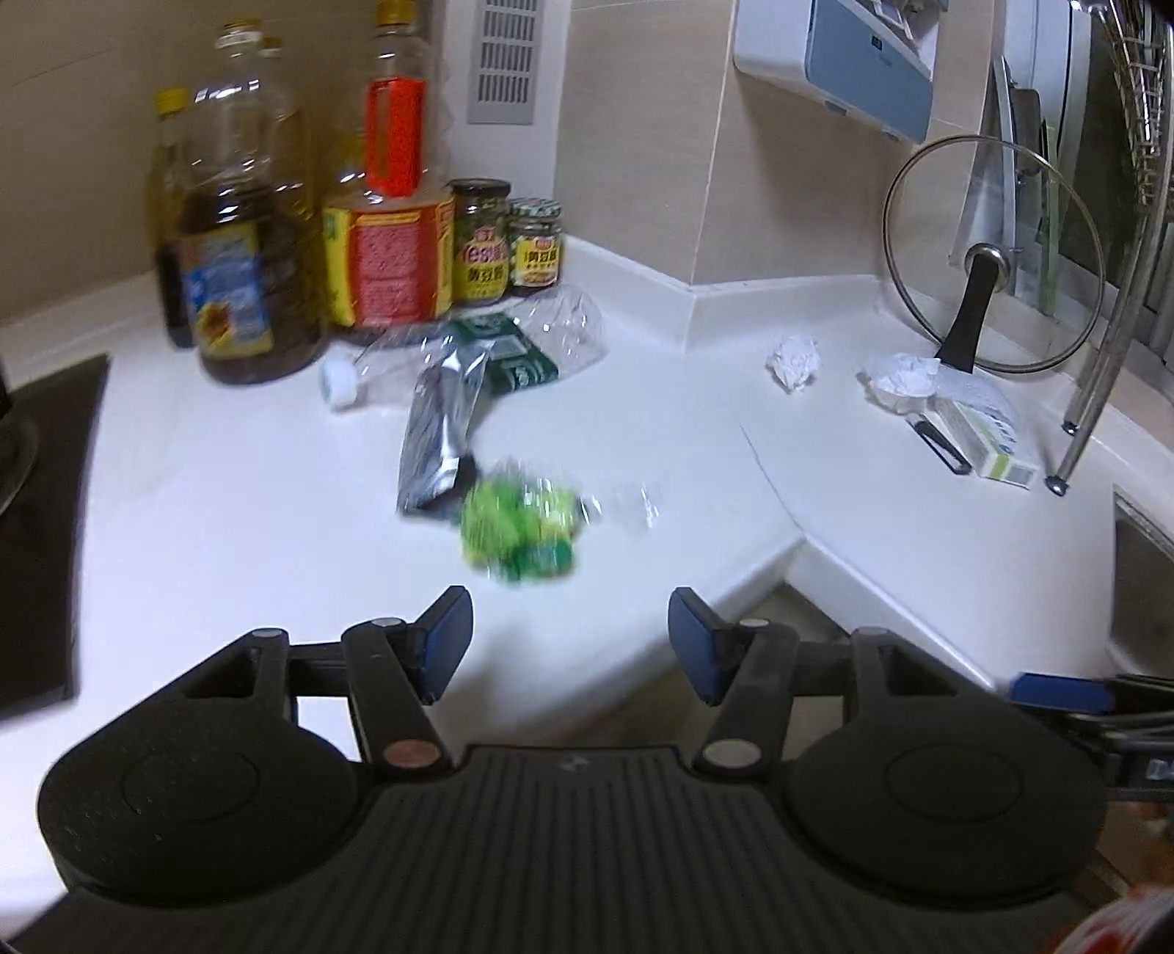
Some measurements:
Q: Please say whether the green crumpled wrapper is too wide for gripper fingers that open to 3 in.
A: no
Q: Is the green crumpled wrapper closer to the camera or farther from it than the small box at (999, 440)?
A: closer
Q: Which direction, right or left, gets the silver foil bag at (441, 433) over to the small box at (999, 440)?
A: right
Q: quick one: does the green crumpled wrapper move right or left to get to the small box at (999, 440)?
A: right
